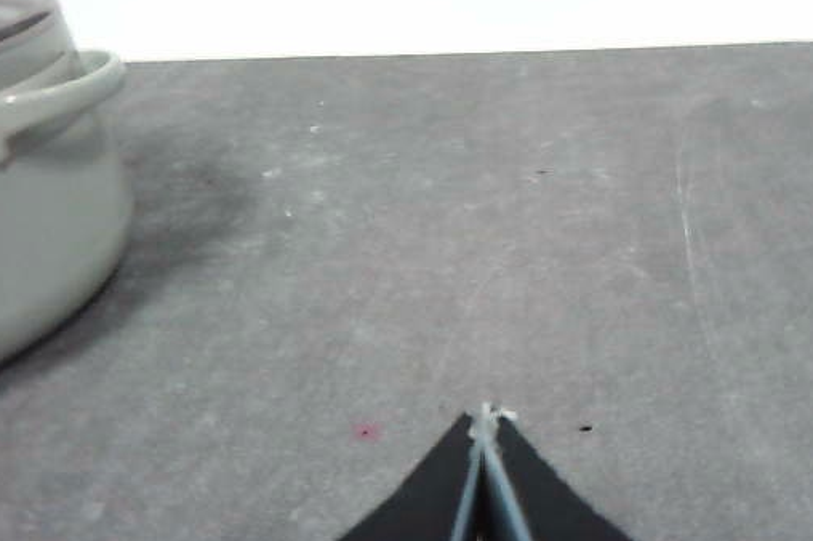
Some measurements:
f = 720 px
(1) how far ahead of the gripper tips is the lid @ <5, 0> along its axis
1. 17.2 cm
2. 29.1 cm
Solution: 2.
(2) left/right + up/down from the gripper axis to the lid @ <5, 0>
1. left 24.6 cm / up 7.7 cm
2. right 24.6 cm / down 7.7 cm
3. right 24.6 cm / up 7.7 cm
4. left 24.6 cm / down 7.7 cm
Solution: 1.
